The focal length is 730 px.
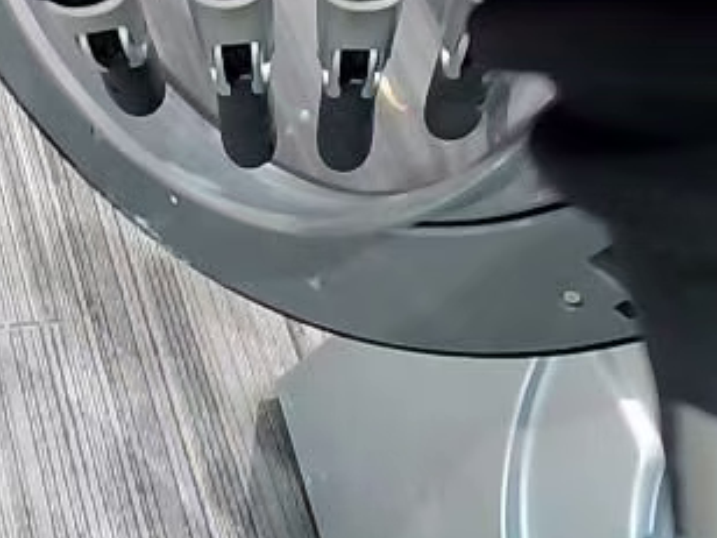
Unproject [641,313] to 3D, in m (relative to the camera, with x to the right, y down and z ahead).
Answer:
(0.033, 0.005, 0.087)

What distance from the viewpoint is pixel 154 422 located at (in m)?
0.530

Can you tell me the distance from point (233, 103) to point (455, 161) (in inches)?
3.01

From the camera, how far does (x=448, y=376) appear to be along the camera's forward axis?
0.470 meters

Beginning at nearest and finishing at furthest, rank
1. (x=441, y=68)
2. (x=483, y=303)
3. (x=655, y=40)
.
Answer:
(x=655, y=40) < (x=441, y=68) < (x=483, y=303)

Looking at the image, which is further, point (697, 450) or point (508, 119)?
point (508, 119)

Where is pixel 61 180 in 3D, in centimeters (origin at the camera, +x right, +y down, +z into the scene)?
(-24.1, -7.2, 57.6)

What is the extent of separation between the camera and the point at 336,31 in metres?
0.137

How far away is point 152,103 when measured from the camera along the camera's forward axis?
0.169m

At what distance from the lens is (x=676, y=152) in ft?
0.233

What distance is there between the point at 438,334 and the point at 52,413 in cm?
33.6

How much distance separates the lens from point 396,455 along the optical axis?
1.656ft

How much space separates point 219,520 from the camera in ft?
1.728

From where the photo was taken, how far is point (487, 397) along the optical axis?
1.464ft

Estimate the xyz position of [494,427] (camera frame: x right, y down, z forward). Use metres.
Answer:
(0.080, 0.094, 0.440)

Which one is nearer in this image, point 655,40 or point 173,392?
point 655,40

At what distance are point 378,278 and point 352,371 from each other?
0.289 m

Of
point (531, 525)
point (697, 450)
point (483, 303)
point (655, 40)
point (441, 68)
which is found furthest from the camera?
point (531, 525)

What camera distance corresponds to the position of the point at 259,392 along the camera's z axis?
1.943 ft

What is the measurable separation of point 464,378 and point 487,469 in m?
0.055

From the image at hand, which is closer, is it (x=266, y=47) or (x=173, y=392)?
(x=266, y=47)

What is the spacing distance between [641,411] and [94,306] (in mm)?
383

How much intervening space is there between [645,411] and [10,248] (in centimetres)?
44.1
